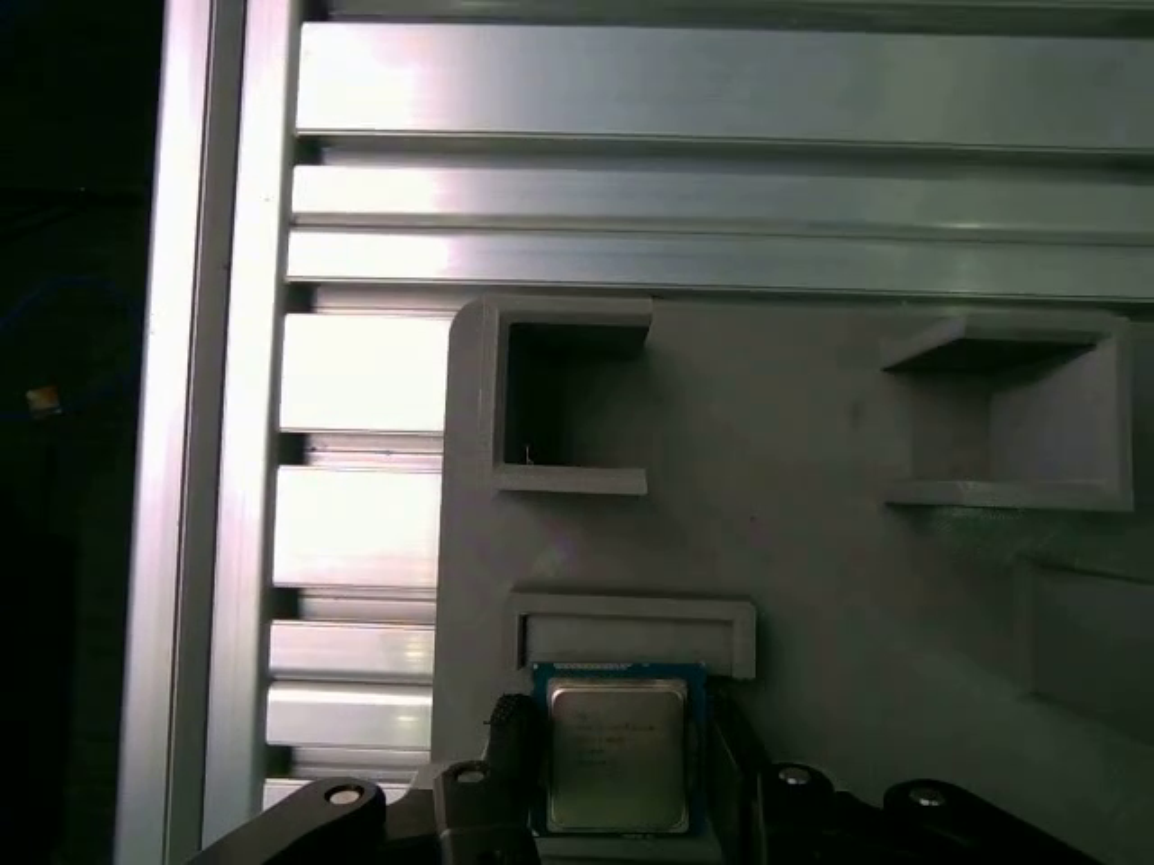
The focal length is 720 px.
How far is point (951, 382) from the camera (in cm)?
17.6
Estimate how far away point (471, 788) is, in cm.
10.7
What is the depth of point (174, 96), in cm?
19.1
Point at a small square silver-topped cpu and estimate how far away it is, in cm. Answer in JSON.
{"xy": [619, 728], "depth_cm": 14.5}
